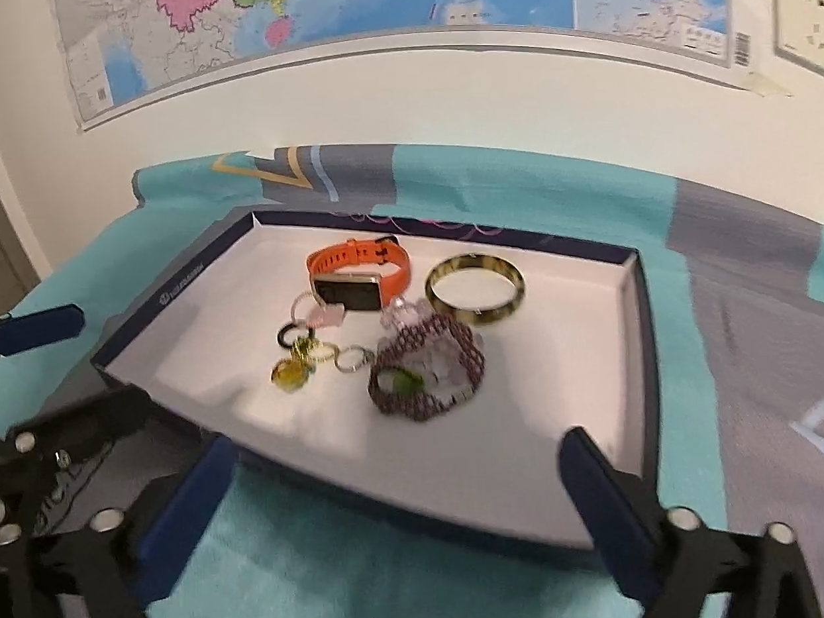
If a printed copy of the photo were rotated by 180 degrees once, where would the map be, left or right? -> Right.
To slide the map until it touches the orange-strapped watch, which way, right or left, must the map be pushed as seen in the image? -> Right.
